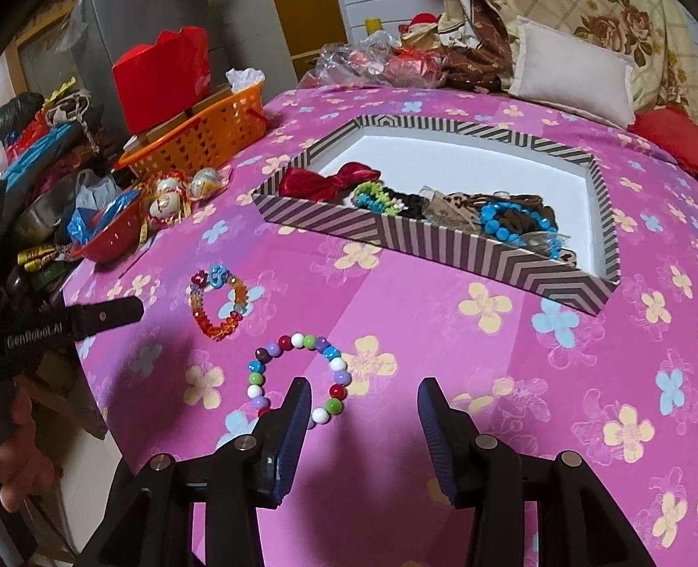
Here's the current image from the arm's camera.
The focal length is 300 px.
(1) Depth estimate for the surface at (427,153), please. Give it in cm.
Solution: 33.6 cm
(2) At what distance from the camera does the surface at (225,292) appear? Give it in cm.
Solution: 24.7 cm
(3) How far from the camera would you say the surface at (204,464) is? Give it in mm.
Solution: 66 mm
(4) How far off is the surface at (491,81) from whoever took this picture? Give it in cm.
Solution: 64.7 cm
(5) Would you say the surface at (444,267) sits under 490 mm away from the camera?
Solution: yes
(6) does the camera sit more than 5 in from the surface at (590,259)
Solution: yes
